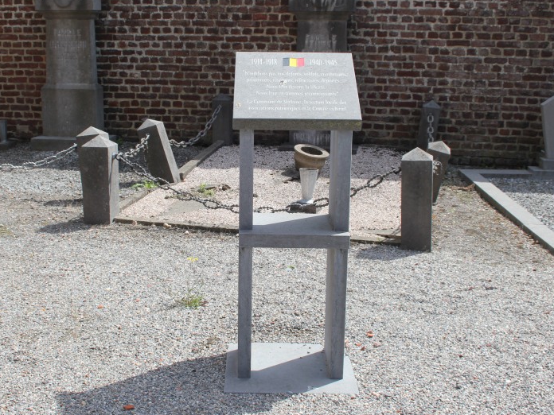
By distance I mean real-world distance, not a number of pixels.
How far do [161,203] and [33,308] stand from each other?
9.33 ft

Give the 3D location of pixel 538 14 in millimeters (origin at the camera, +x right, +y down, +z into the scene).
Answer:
(3599, -2658, 10123)

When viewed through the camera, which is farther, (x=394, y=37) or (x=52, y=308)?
(x=394, y=37)

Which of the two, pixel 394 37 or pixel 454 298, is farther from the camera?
pixel 394 37

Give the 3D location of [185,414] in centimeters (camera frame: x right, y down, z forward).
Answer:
(-45, 103, 369)

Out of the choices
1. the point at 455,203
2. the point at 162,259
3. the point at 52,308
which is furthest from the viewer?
the point at 455,203

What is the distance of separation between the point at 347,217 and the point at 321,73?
0.85 metres

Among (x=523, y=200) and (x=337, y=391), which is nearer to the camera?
(x=337, y=391)

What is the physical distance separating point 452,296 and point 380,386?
1.54 metres

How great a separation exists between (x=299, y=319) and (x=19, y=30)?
8.14m

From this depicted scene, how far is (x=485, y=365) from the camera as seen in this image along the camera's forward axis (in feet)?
14.0

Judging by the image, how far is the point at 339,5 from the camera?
983 cm

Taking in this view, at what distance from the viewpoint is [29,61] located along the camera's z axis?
11165 millimetres

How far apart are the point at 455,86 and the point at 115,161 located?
552 centimetres

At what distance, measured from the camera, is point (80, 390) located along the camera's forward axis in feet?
12.7

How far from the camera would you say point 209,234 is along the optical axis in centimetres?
669

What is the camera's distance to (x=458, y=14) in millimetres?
10230

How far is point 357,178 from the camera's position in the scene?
880cm

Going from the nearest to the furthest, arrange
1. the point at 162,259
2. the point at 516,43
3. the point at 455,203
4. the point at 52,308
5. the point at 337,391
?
the point at 337,391
the point at 52,308
the point at 162,259
the point at 455,203
the point at 516,43

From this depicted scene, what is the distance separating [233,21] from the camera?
35.0ft

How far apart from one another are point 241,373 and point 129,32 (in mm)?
7971

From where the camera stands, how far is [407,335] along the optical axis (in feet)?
15.3

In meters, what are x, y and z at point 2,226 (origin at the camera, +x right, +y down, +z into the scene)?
(-2.55, 0.17, 6.81)
